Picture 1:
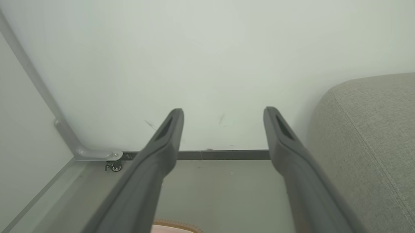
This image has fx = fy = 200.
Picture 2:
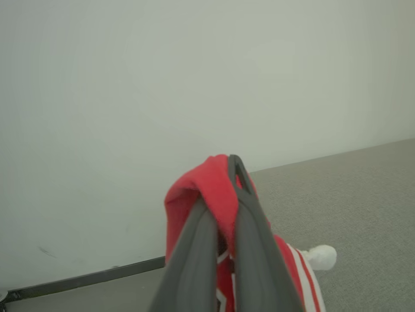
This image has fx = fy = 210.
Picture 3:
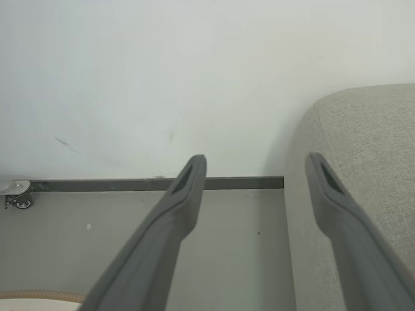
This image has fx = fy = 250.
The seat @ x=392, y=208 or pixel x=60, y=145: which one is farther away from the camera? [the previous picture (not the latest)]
Probably pixel x=60, y=145.

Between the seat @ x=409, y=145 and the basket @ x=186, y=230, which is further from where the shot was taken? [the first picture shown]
I'd go with the basket.

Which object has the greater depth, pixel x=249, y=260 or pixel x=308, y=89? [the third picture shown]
Farther: pixel x=249, y=260

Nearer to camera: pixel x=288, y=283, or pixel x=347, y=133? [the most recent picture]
Going with pixel x=347, y=133.

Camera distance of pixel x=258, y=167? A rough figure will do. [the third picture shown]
I'd say 60 cm.

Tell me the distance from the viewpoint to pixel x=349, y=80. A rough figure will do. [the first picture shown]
Estimated at 44 cm.

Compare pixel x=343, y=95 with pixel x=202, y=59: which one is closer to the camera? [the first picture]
Pixel x=343, y=95 is closer.

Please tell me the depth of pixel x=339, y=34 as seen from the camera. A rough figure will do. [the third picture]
Depth: 35 cm.

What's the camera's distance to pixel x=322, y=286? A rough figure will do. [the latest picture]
Roughly 23 cm.

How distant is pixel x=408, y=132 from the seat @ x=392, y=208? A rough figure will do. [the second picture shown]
I get 60 cm.

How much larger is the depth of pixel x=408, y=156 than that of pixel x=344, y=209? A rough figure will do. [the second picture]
My estimate is 15 cm.

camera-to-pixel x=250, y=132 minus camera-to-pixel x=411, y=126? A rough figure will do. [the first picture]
39 cm farther.

